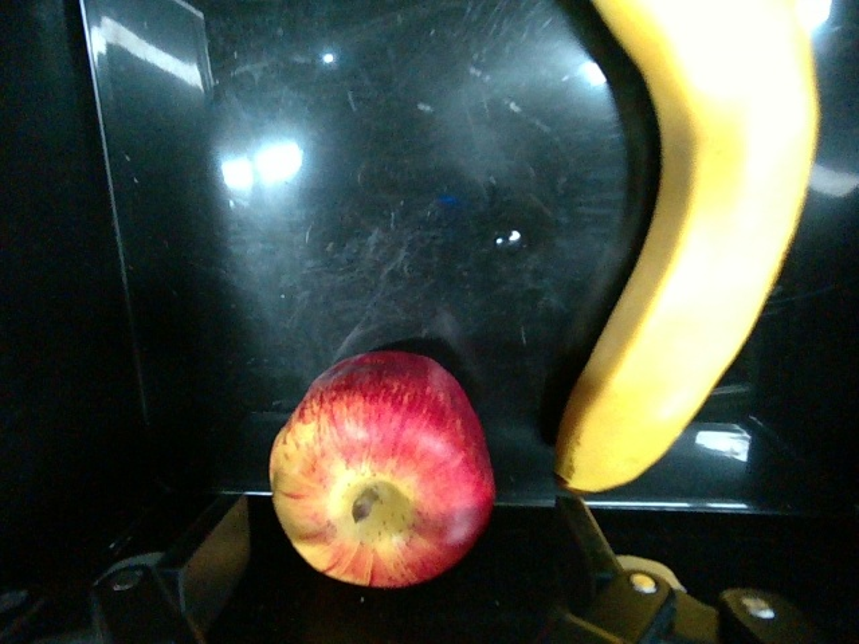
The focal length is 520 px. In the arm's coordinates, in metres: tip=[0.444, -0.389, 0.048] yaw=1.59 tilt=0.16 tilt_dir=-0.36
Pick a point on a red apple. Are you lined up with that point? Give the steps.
Red apple: at (381, 471)
Where the gripper would land: (401, 524)
Gap right in the image ≈ -0.002 m
Gap up in the image ≈ 0.027 m
Image right, in the arm's axes = (cos(yaw), sin(yaw)) = (cos(1.59), sin(1.59)) = (-0.019, 1.000)
Image up, in the arm's axes = (-sin(yaw), cos(yaw)) = (-1.000, -0.019)
Move = gap right · image right + gap up · image up = -0.002 · (-0.019, 1.000) + 0.027 · (-1.000, -0.019) = (-0.027, -0.003) m
Target = tip + move = (0.444, -0.389) + (-0.027, -0.003) = (0.417, -0.392) m
Length of the move = √((-0.027)² + (-0.003)²) = 0.027 m
Lined up (within 0.02 m)? 0.027 ≥ 0.02, so no
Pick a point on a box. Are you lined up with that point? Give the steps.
Box: at (403, 201)
Where the gripper would land: (401, 524)
Gap right in the image ≈ -0.001 m
Gap up in the image ≈ 0.099 m
Image right, in the arm's axes = (cos(yaw), sin(yaw)) = (cos(1.59), sin(1.59)) = (-0.019, 1.000)
Image up, in the arm's axes = (-sin(yaw), cos(yaw)) = (-1.000, -0.019)
Move = gap right · image right + gap up · image up = -0.001 · (-0.019, 1.000) + 0.099 · (-1.000, -0.019) = (-0.099, -0.003) m
Target = tip + move = (0.444, -0.389) + (-0.099, -0.003) = (0.345, -0.392) m
Length of the move = √((-0.099)² + (-0.003)²) = 0.099 m
Lined up (within 0.02 m)? 0.099 ≥ 0.02, so no
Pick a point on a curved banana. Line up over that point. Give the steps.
Curved banana: at (697, 256)
Where the gripper would land: (401, 524)
Gap right in the image ≈ 0.087 m
Gap up in the image ≈ 0.082 m
Image right, in the arm's axes = (cos(yaw), sin(yaw)) = (cos(1.59), sin(1.59)) = (-0.019, 1.000)
Image up, in the arm's axes = (-sin(yaw), cos(yaw)) = (-1.000, -0.019)
Move = gap right · image right + gap up · image up = 0.087 · (-0.019, 1.000) + 0.082 · (-1.000, -0.019) = (-0.084, 0.085) m
Target = tip + move = (0.444, -0.389) + (-0.084, 0.085) = (0.360, -0.304) m
Length of the move = √((-0.084)² + 0.085²) = 0.120 m
Already lined up (within 0.02 m)? 0.120 ≥ 0.02, so no
